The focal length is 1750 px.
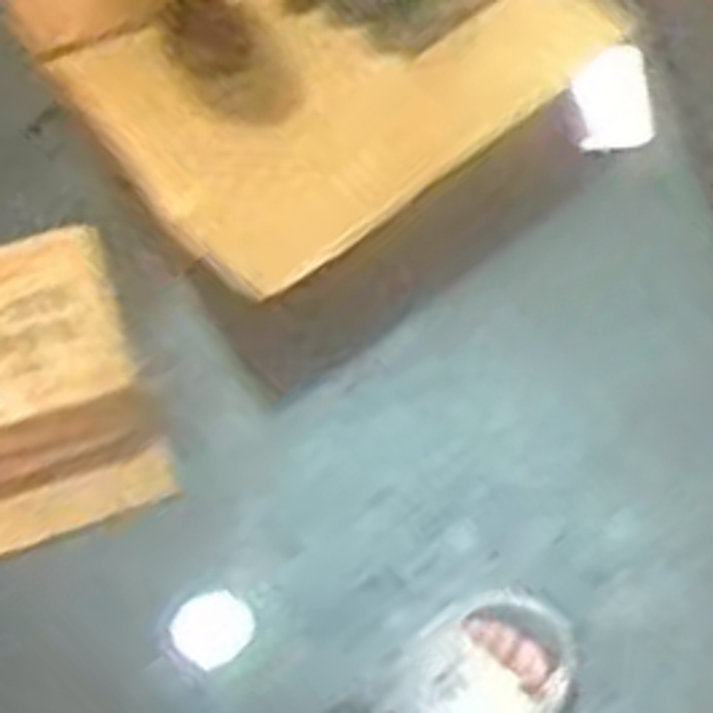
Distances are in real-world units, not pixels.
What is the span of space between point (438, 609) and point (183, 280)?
1.304 feet

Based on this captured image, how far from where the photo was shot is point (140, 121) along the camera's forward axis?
1675 mm

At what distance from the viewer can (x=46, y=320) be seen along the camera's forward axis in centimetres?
152.3

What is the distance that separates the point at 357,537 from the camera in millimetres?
1629

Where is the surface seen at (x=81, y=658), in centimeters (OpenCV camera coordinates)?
(-25.2, 27.7, 161.3)

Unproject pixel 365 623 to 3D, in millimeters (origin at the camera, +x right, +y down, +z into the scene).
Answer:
(9, 244, 1590)

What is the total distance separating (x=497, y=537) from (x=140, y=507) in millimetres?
334

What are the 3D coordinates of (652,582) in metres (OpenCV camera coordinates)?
(0.274, 0.210, 1.600)

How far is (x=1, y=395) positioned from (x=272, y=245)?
0.287m

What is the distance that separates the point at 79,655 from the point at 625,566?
51.0cm

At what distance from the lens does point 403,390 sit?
1.673 metres

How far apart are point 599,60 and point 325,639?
589 mm

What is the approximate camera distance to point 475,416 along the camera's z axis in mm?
1657

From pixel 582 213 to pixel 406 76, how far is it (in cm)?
21.2

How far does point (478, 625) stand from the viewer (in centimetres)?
143.8

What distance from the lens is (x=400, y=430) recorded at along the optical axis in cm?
166.3

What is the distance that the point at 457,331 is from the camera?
168.1cm

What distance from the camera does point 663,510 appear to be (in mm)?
1603
